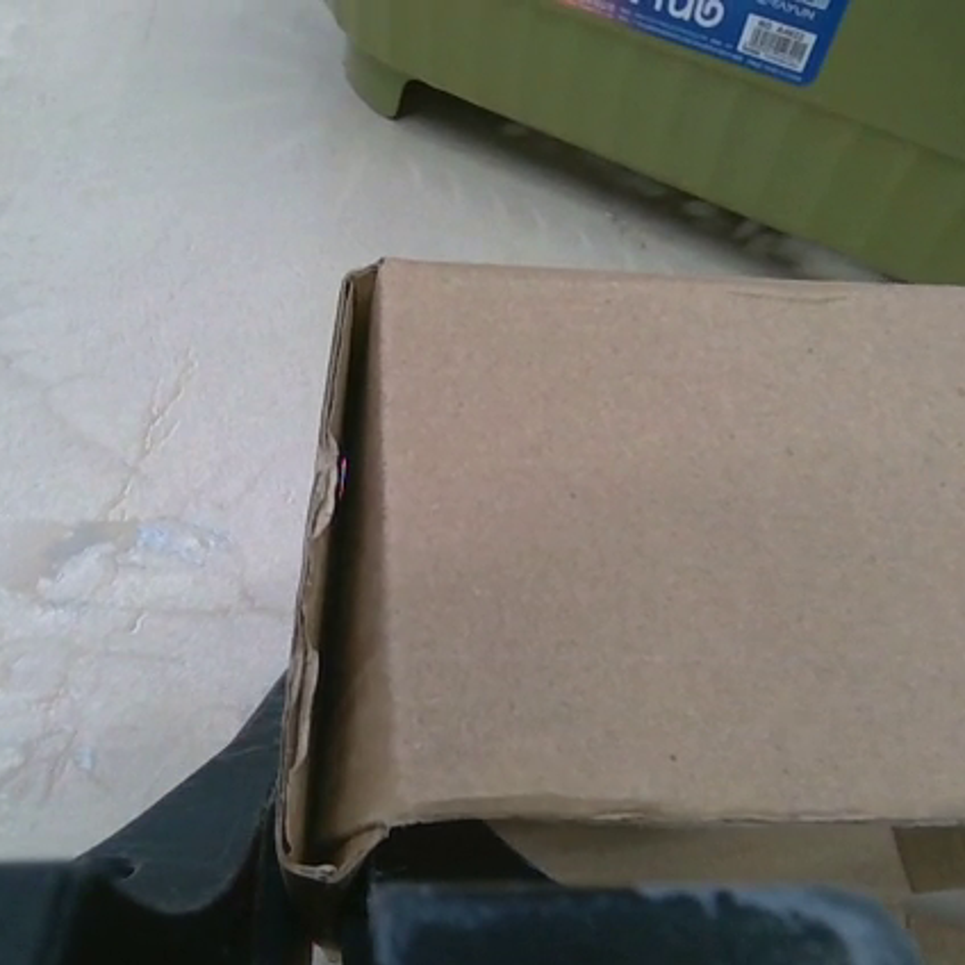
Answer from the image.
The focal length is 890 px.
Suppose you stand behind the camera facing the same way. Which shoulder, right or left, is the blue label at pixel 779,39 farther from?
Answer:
left
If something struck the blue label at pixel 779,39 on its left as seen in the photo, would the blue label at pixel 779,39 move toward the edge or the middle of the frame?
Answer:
the edge
